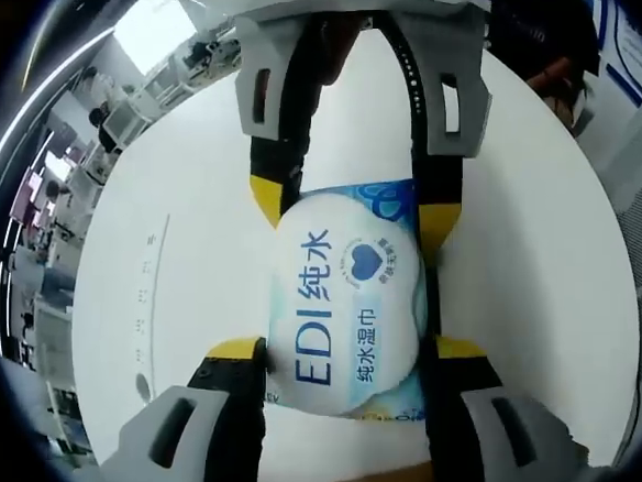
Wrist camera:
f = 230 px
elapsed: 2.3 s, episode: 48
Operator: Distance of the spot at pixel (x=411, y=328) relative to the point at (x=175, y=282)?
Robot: Approximately 10.0 in.
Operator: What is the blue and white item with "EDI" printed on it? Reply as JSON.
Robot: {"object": "pack of wet wipes"}
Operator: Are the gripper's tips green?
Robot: No, they're yellow.
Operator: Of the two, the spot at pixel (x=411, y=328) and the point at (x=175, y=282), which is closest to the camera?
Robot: The spot at pixel (x=411, y=328).
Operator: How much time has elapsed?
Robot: 2.3 s
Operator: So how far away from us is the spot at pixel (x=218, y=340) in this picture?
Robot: Approximately 7.4 in.
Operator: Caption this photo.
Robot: Gripper jaws with yellow tips surround a pack of wet wipes on a white table in a busy room.
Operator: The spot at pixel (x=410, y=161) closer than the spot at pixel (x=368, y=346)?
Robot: No.
